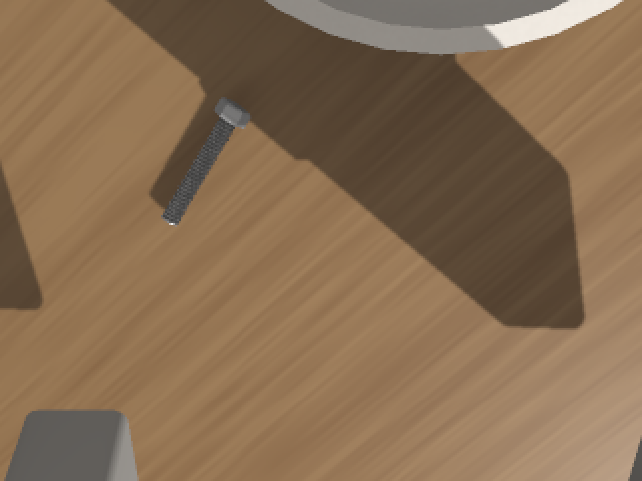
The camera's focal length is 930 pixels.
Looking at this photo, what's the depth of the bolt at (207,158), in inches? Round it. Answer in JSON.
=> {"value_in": 6}
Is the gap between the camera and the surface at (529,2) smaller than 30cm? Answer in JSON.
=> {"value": true}
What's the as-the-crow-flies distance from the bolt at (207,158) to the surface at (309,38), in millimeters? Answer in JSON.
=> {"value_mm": 23}
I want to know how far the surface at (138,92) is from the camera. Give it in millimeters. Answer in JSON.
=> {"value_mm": 142}
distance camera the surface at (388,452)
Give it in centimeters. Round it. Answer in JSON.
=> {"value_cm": 15}
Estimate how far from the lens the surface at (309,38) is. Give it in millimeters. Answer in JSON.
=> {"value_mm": 140}
